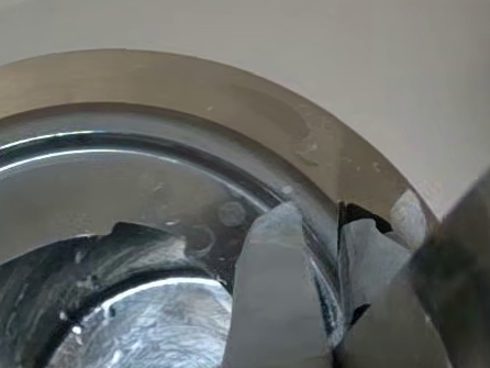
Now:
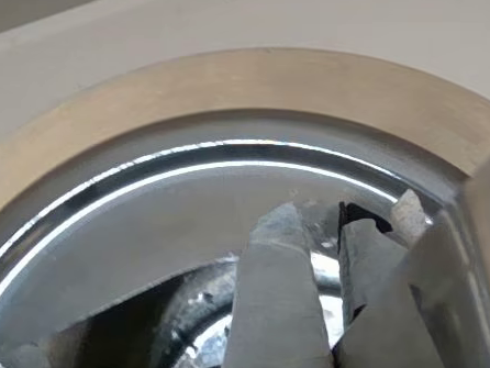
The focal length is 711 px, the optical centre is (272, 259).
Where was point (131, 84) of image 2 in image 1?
[1, 77]
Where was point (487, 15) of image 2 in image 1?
[318, 28]
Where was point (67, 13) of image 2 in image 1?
out of view
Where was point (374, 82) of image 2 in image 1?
[217, 83]
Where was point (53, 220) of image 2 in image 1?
out of view
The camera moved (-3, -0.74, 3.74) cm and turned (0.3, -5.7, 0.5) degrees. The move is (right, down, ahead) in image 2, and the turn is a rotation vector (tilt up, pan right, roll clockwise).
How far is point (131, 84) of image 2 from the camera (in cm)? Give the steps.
Match in image 1: (1, 77)
Lens distortion: small
With the camera's turn undone = (1, 77) rotated by (-0.3, 5.7, -0.5) degrees = (78, 89)
Parallax in x = 78 - 131 = -53 px
Pixels from centre = 78 - 272 = -194 px
Depth = (focal length × move right - pixels from centre × move ahead) / parallax = (711 × (-3) - (-194) × 3.74) / (-53) = (-2133 - (-725.56)) / (-53) = -1407.44 / (-53) = 26.6 cm
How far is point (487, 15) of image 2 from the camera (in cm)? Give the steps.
Match in image 1: (318, 28)
Lens distortion: small
With the camera's turn undone = (318, 28) rotated by (-0.3, 5.7, -0.5) degrees = (388, 29)
Parallax in x = 388 - 487 = -99 px
Pixels from centre = 388 - 272 = 116 px
Depth = (focal length × move right - pixels from centre × move ahead) / parallax = (711 × (-3) - 116 × 3.74) / (-99) = (-2133 - 433.84) / (-99) = -2566.84 / (-99) = 25.9 cm
